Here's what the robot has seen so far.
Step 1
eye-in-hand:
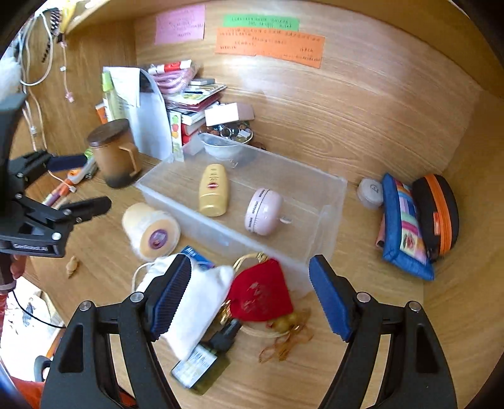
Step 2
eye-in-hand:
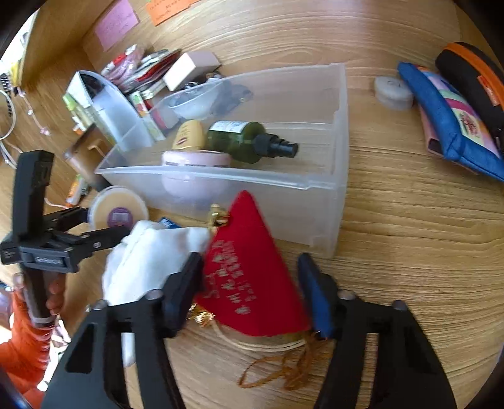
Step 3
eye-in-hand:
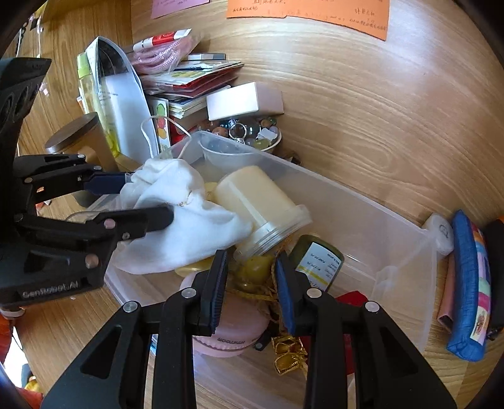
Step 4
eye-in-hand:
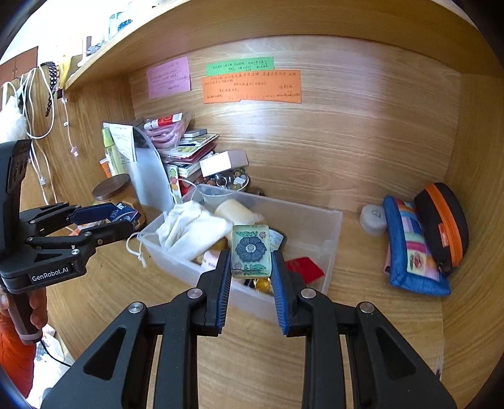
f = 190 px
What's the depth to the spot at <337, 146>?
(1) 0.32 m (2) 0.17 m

1

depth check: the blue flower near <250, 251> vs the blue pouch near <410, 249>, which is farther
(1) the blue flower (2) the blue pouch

2

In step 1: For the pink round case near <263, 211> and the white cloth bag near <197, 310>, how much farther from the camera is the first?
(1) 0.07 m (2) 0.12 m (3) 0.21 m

1

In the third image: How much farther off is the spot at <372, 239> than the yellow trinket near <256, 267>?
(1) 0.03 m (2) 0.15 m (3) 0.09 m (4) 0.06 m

1

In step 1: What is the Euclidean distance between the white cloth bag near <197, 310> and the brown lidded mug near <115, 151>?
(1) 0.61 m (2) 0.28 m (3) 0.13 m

2

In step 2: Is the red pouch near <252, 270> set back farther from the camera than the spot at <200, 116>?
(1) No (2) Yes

1

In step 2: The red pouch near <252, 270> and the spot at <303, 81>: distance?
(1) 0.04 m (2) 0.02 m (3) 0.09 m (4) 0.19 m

4

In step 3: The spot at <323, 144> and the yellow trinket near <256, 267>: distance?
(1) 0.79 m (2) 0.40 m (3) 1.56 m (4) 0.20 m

4

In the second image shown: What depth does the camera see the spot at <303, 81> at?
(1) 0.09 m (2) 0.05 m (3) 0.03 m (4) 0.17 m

4

